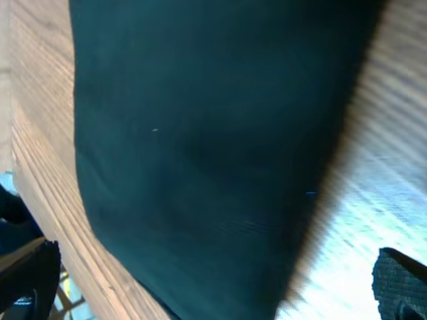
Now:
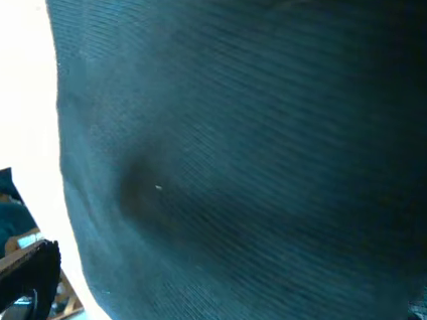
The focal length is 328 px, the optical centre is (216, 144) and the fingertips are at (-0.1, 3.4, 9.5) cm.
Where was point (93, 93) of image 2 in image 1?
[104, 80]
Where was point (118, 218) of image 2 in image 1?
[128, 170]
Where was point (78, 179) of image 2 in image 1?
[90, 150]
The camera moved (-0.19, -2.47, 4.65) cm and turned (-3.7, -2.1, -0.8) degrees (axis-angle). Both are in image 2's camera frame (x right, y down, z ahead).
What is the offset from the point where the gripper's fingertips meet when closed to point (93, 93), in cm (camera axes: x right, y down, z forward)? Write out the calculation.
Same point in image 1: (104, 80)
Lens distortion: small
Corrected for the turn = (104, 80) rotated by (3.7, 2.1, 0.8) degrees = (117, 57)
Disparity in y = 57 - 93 = -36 px
Pixels from centre = 57 - 144 = -87 px
Depth = (focal length * move down - pixels from centre * move ahead) / disparity = (328 * (-2.47) - (-87) * 4.65) / (-36) = (-810.16 - (-404.55)) / (-36) = -405.61 / (-36) = 11.3 cm
Right of the camera = (x - centre x) * depth / focal length = (93 - 216) * 11.3 / 328 = -4.2 cm
Down from the camera = (y - centre y) * depth / focal length = (93 - 144) * 11.3 / 328 = -1.8 cm
Offset = (right, down, depth) - fingertips = (-4.2, -1.8, 11.3) - (-0.1, 3.4, 9.5) = (-4.1, -5.2, 1.8) cm
Between the fingers? no
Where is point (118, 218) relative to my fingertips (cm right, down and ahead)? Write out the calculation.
Same point in image 1: (128, 170)
Lens distortion: small
Corrected for the turn = (128, 170) rotated by (3.7, 2.1, 0.8) degrees = (141, 147)
Disparity in y = 147 - 218 = -71 px
Pixels from centre = 147 - 144 = 3 px
Depth = (focal length * move down - pixels from centre * move ahead) / disparity = (328 * (-2.47) - 3 * 4.65) / (-71) = (-810.16 - 13.95) / (-71) = -824.11 / (-71) = 11.6 cm
Right of the camera = (x - centre x) * depth / focal length = (118 - 216) * 11.6 / 328 = -3.5 cm
Down from the camera = (y - centre y) * depth / focal length = (218 - 144) * 11.6 / 328 = 2.6 cm
Offset = (right, down, depth) - fingertips = (-3.5, 2.6, 11.6) - (-0.1, 3.4, 9.5) = (-3.4, -0.8, 2.1) cm
Between the fingers? no
